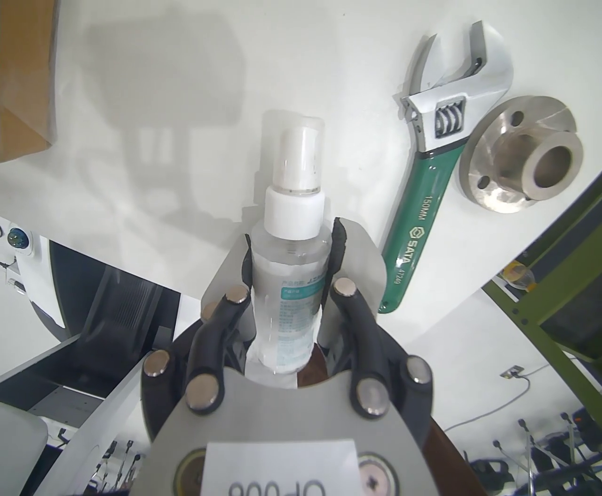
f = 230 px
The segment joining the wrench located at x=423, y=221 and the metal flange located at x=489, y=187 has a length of 3.5 centimetres.
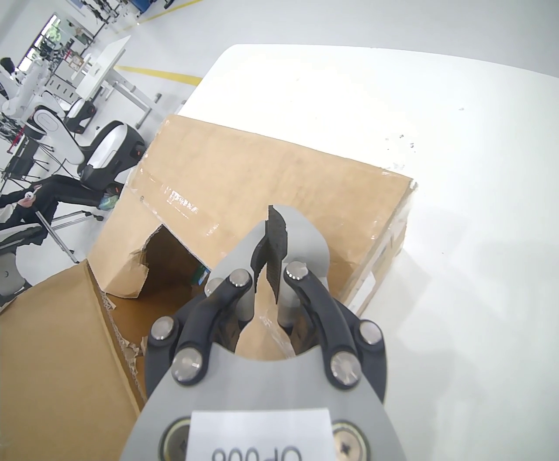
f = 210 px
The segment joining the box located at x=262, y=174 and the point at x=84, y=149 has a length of 232.2 centimetres.
